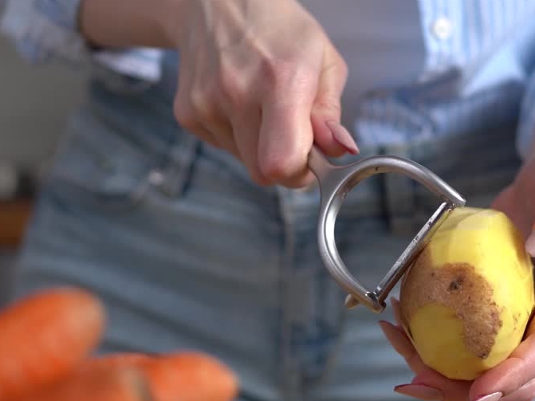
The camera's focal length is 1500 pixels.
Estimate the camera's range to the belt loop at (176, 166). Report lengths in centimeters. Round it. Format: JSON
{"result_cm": 88}

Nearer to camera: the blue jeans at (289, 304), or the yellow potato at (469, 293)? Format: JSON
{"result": "yellow potato"}

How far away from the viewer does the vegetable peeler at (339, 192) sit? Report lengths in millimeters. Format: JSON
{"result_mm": 692}

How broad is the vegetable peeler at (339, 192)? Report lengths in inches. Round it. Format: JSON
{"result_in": 3}

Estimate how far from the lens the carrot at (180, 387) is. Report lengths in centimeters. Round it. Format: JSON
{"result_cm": 53}

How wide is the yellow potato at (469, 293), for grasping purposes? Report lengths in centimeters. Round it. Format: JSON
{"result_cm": 6}

